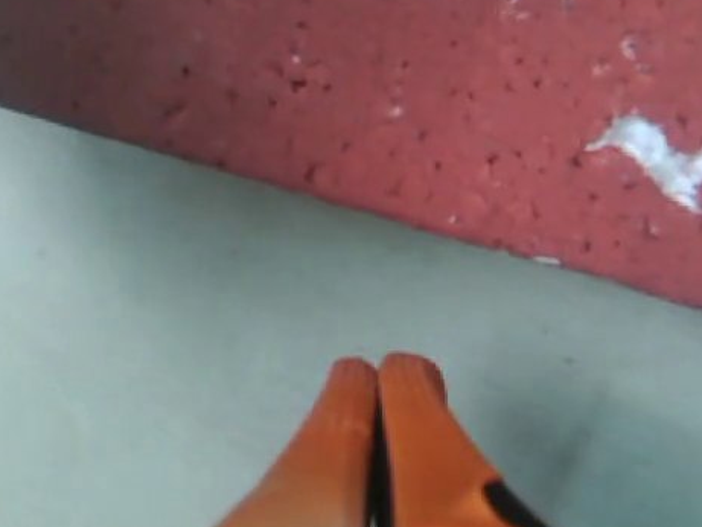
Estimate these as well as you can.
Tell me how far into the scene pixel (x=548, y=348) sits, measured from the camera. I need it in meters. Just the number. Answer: 0.162
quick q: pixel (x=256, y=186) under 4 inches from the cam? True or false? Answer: false
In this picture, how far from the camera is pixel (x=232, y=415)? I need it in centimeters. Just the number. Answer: 17.4
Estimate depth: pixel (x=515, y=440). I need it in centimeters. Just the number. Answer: 16.4
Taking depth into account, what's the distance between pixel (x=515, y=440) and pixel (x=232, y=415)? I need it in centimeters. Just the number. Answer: 6.3
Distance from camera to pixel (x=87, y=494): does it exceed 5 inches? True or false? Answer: true
